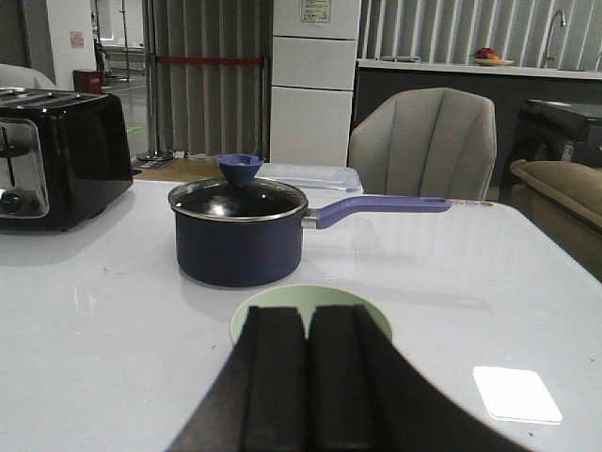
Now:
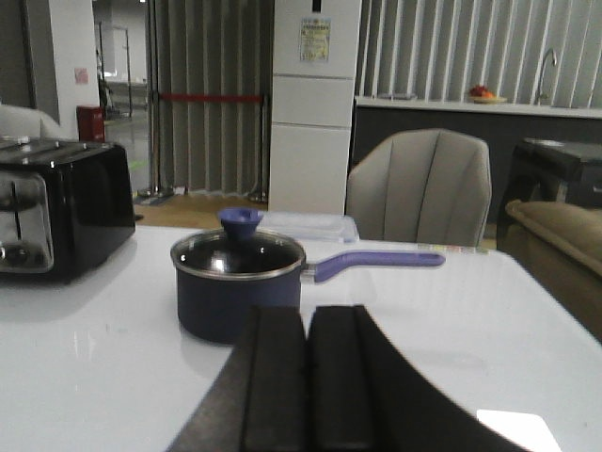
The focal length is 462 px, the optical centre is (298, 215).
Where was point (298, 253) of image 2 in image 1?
[300, 199]
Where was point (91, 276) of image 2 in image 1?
[89, 225]
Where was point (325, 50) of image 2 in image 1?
[327, 10]
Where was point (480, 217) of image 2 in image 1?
[484, 174]
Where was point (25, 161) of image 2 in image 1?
[18, 107]
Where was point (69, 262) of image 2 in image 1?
[65, 210]
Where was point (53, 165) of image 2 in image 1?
[45, 110]
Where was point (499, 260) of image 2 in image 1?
[504, 211]
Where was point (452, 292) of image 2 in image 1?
[456, 241]
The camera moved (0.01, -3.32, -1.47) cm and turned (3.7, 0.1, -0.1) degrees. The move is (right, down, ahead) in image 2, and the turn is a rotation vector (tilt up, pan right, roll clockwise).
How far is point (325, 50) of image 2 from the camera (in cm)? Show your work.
Match in image 1: (327, 10)
Lens distortion: small
Corrected for the turn = (327, 10) rotated by (-3.7, -0.1, 0.1) degrees = (326, 45)
Disparity in y = 45 - 50 = -5 px, too small to triangulate
Estimated depth ≈ 325.3 cm
